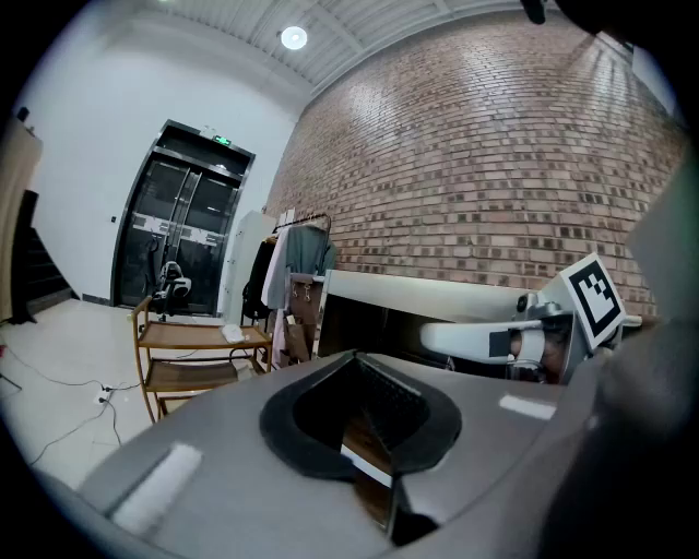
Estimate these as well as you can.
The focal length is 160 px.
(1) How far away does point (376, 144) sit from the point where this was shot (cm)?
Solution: Approx. 122.8 centimetres
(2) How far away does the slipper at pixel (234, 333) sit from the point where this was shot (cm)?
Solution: Approx. 76.7 centimetres
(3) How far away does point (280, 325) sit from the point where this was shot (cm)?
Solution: Approx. 107.8 centimetres
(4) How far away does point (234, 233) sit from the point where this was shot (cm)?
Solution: Approx. 270.2 centimetres
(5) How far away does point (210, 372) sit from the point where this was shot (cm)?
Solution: Approx. 70.6 centimetres
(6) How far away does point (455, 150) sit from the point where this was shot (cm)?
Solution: Approx. 77.4 centimetres
